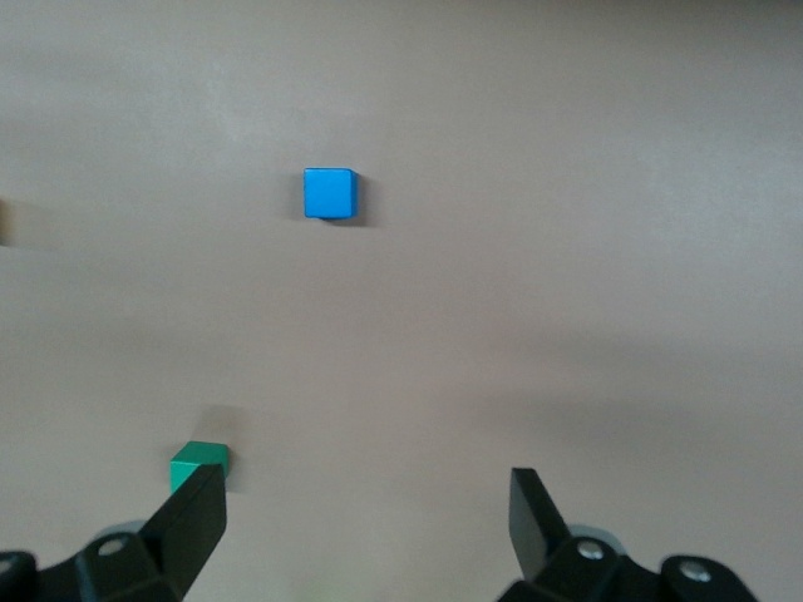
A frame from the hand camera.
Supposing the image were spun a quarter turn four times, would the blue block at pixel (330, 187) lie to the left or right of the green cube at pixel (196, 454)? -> right
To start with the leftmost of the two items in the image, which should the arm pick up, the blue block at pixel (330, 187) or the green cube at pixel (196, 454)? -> the green cube
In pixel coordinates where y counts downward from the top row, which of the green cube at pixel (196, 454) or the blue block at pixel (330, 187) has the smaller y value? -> the blue block
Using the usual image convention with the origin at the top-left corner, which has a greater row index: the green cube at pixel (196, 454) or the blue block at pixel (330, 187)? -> the green cube
